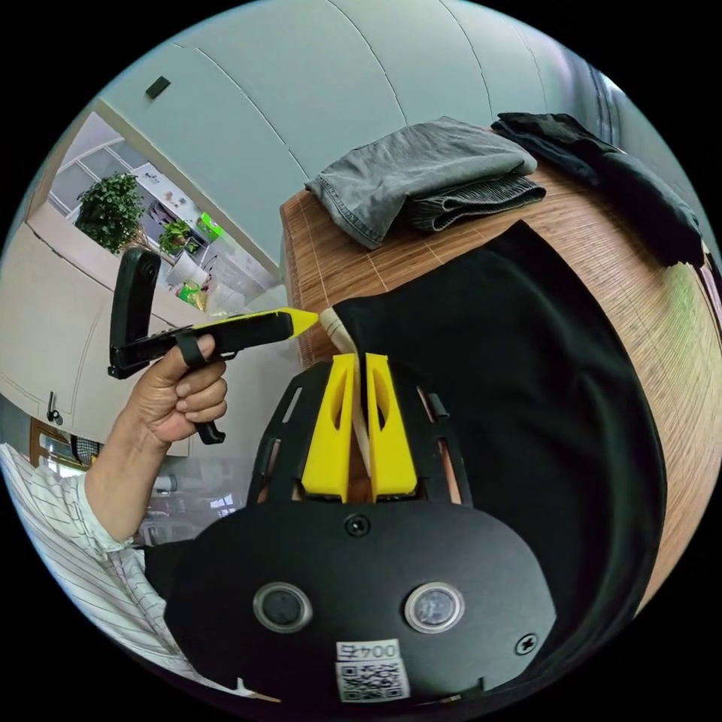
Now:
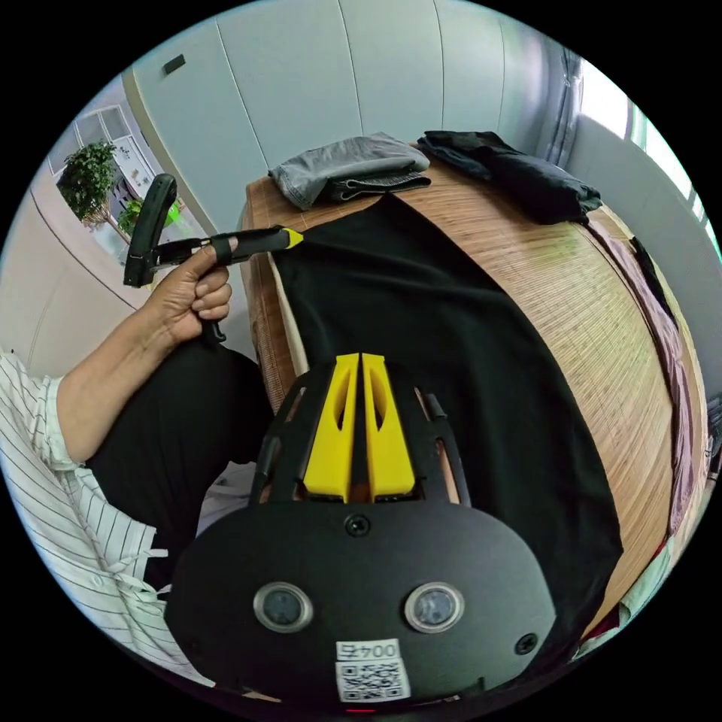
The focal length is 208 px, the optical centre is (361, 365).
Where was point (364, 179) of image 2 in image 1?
[461, 192]
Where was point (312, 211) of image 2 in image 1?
[386, 251]
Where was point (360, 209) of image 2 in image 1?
[467, 247]
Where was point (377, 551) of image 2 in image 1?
on the gripper
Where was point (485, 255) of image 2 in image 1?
[645, 351]
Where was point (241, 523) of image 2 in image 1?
on the gripper
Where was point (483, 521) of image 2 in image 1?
on the gripper
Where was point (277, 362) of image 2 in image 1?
hidden
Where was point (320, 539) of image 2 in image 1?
on the gripper
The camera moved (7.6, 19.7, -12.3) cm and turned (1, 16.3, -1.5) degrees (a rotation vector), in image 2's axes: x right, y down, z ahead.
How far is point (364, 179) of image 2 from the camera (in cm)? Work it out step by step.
Same point in image 1: (461, 192)
Lens distortion: too large to triangulate
Estimated depth ≈ 38.0 cm
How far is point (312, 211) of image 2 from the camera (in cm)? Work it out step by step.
Same point in image 1: (386, 251)
Lens distortion: too large to triangulate
Estimated depth ≈ 40.3 cm
